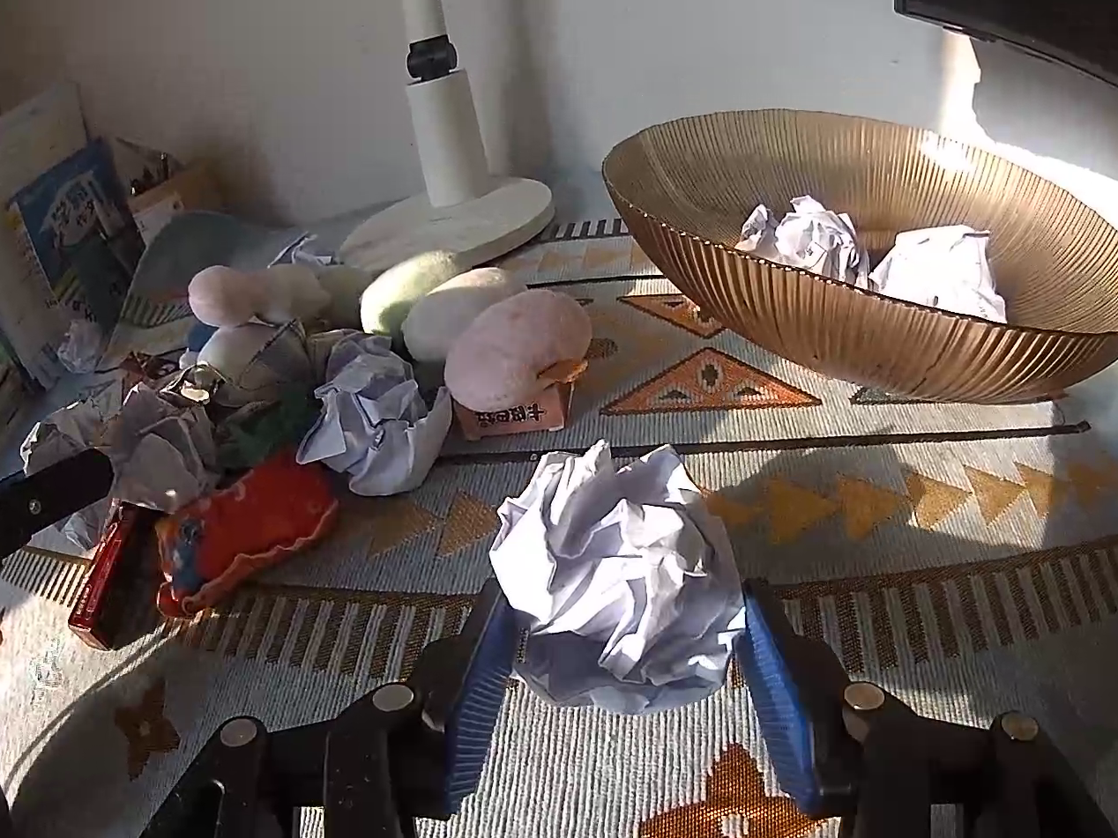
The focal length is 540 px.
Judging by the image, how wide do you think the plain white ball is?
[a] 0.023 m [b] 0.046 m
[b]
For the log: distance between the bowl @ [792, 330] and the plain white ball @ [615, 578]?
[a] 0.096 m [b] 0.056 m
[a]
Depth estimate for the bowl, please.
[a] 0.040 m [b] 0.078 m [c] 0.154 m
[c]
